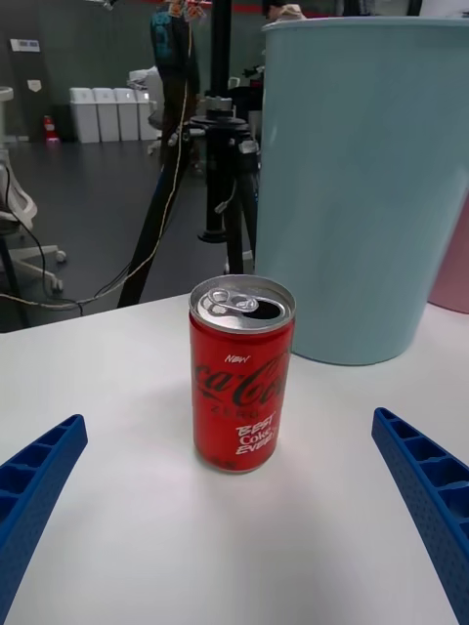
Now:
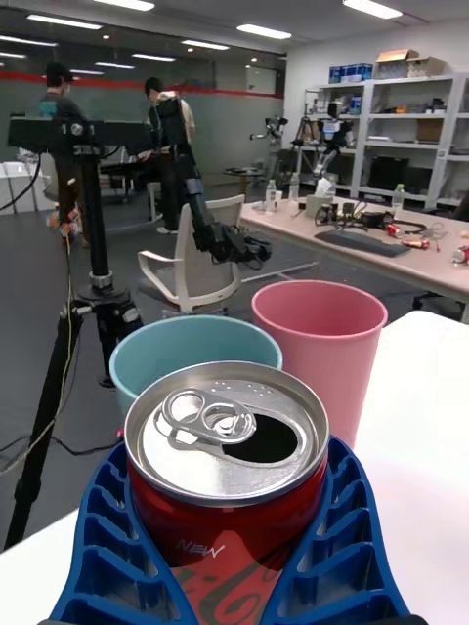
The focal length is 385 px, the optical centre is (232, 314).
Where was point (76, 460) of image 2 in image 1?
hidden
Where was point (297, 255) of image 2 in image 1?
hidden
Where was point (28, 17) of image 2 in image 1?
out of view
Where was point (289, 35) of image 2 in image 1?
out of view
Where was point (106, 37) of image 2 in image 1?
out of view
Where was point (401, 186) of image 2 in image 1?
out of view
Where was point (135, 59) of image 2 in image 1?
out of view
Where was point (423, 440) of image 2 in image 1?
out of view
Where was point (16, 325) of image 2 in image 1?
[112, 234]
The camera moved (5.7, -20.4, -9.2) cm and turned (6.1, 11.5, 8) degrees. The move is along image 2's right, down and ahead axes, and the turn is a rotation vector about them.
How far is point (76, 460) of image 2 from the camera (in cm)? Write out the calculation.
In image 1: hidden, so can't triangulate
Estimated depth ≈ 160.5 cm
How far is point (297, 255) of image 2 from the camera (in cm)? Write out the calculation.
In image 1: hidden, so can't triangulate
Estimated depth ≈ 407.0 cm
